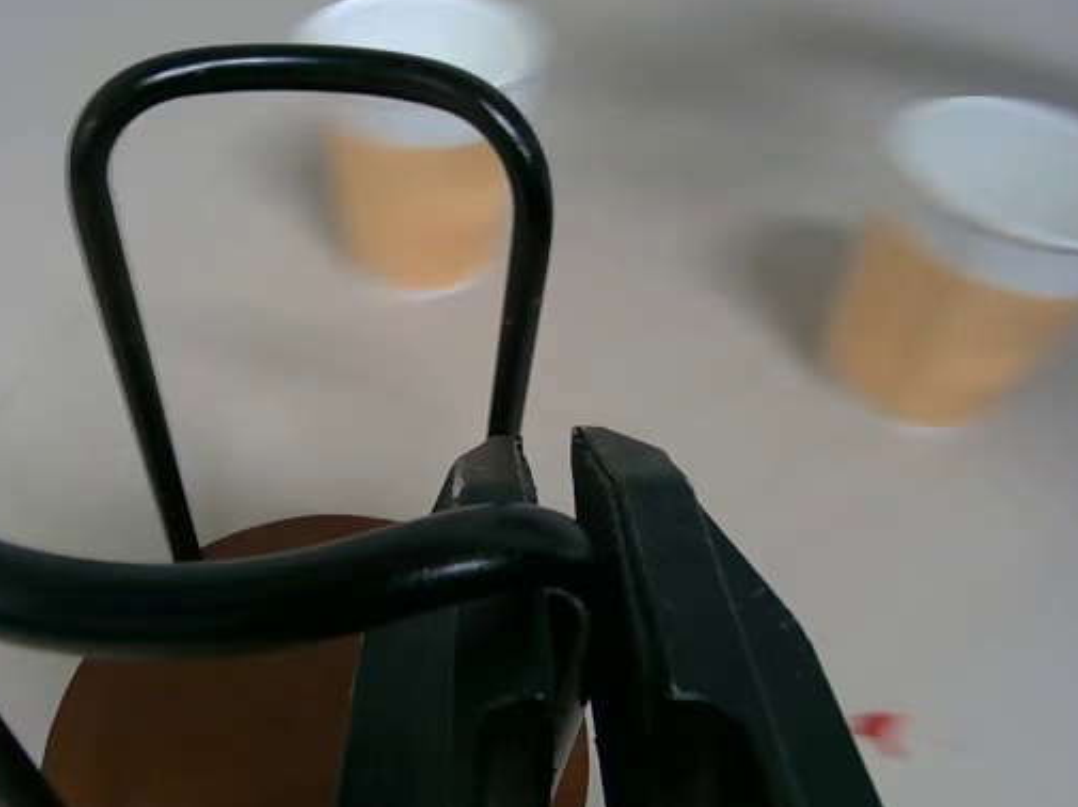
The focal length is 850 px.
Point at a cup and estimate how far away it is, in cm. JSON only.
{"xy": [1002, 231], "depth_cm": 21.6}
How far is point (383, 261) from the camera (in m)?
0.30
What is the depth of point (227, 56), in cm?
9.6
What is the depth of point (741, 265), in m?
0.32
